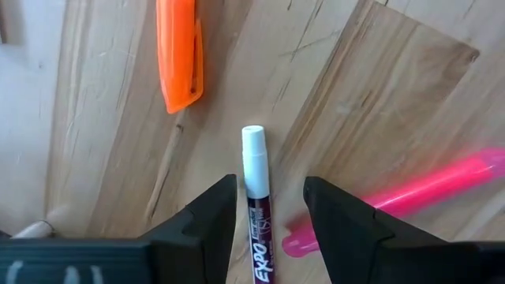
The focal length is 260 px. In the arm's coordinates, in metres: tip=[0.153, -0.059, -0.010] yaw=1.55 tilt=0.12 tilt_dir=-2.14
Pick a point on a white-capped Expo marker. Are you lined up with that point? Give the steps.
White-capped Expo marker: at (256, 185)
Where the gripper would land: (278, 189)
Offset right in the image ≈ -0.009 m
Offset up in the image ≈ 0.006 m
Image right, in the arm's axes = (cos(yaw), sin(yaw)) = (cos(1.55), sin(1.55)) = (0.021, 1.000)
Image up, in the arm's axes = (-sin(yaw), cos(yaw)) = (-1.000, 0.021)
Move = offset right × image right + offset up × image up = -0.009 × (0.021, 1.000) + 0.006 × (-1.000, 0.021) = (-0.006, -0.009) m
New position = tip + move = (0.153, -0.059) + (-0.006, -0.009) = (0.147, -0.068) m
Distance to move = √((-0.006)² + (-0.009)²) = 0.011 m
Lined up (within 0.02 m)? 0.011 < 0.02, so yes
